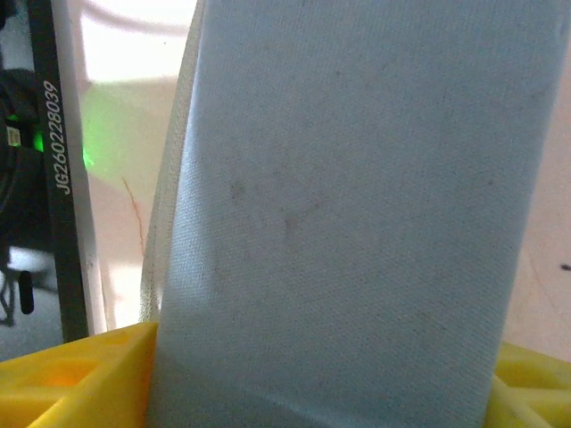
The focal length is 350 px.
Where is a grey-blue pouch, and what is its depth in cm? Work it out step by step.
Location: (357, 178)
Endpoints: (178, 188), (521, 236)
Span in pixels = sqrt((521 - 178)**2 + (236 - 188)**2) = 346 px
Actual span ~ 6.3 cm
Distance = focal length * actual span / span in pixels = 350 * 6.3 / 346 = 6.4 cm
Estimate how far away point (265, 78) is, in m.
0.066
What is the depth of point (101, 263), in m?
0.126
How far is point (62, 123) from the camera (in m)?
0.134
